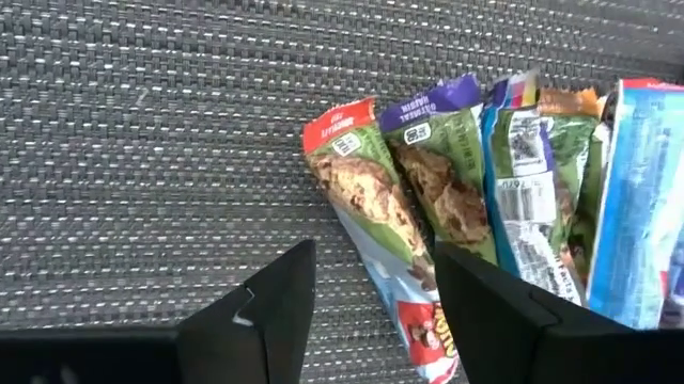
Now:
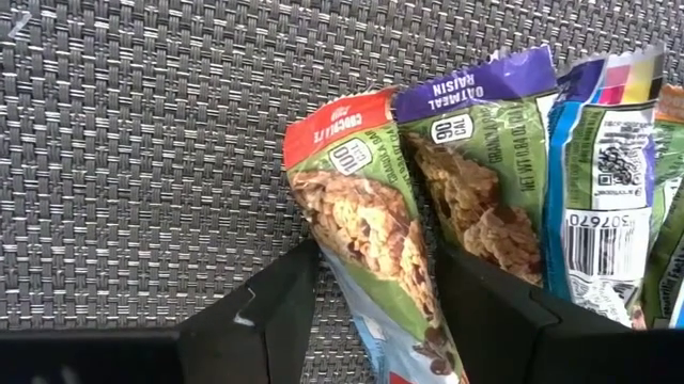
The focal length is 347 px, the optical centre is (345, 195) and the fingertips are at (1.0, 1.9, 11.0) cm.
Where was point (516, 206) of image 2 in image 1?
[465, 180]
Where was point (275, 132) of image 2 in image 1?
[294, 131]
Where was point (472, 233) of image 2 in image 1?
[440, 202]
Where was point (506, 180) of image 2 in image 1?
[456, 164]
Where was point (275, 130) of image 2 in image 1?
[293, 127]
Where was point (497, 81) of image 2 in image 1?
[443, 99]
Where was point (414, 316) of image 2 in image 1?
[402, 247]
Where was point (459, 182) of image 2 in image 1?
[426, 169]
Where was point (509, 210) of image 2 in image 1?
[461, 184]
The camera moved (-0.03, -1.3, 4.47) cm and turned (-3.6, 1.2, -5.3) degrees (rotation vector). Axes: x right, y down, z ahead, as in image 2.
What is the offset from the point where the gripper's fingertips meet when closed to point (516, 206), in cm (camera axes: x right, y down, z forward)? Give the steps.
Same point in image 1: (465, 180)
Lens distortion: small
Corrected for the turn = (465, 180) rotated by (3.6, -1.2, 5.3) degrees = (459, 169)
Shift in x = 459 - 516 = -57 px
Pixels from centre = 459 - 345 = 114 px
Depth = (focal length × move right - pixels from centre × move ahead) / shift = (347 × (-0.03) - 114 × 4.47) / (-57) = (-10.41 - 509.58) / (-57) = -519.99 / (-57) = 9.1 cm
Right of the camera = (x - centre x) × depth / focal length = (516 - 345) × 9.1 / 347 = 4.5 cm
Down from the camera = (y - centre y) × depth / focal length = (206 - 195) × 9.1 / 347 = 0.3 cm
Offset = (right, down, depth) - fingertips = (4.5, 0.3, 9.1) - (1.0, 1.9, 11.0) = (3.5, -1.6, -1.9) cm
Would closing now pinch that exact spot? no
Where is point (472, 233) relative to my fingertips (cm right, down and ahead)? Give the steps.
Same point in image 1: (440, 202)
Lens distortion: small
Corrected for the turn = (440, 202) rotated by (3.6, -1.2, 5.3) degrees = (432, 189)
Shift in y = 189 - 233 = -44 px
Pixels from centre = 189 - 195 = -6 px
Depth = (focal length × move down - pixels from centre × move ahead) / shift = (347 × (-1.3) - (-6) × 4.47) / (-44) = (-451.1 - (-26.82)) / (-44) = -424.28 / (-44) = 9.6 cm
Right of the camera = (x - centre x) × depth / focal length = (472 - 345) × 9.6 / 347 = 3.5 cm
Down from the camera = (y - centre y) × depth / focal length = (233 - 195) × 9.6 / 347 = 1.1 cm
Offset = (right, down, depth) - fingertips = (3.5, 1.1, 9.6) - (1.0, 1.9, 11.0) = (2.5, -0.8, -1.4) cm
Would closing now pinch that exact spot? maybe
